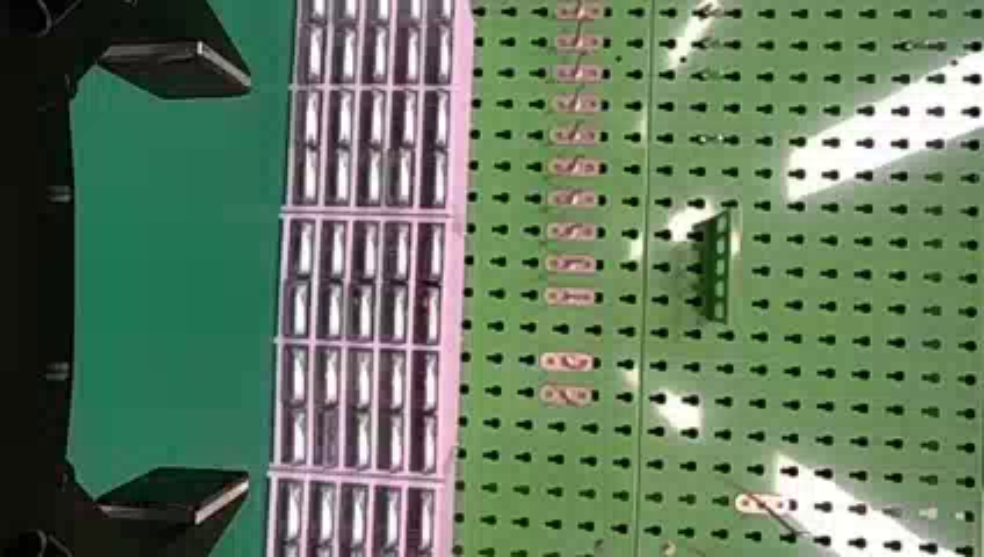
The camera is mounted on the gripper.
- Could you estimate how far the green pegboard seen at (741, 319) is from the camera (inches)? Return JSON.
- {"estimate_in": 29.3}
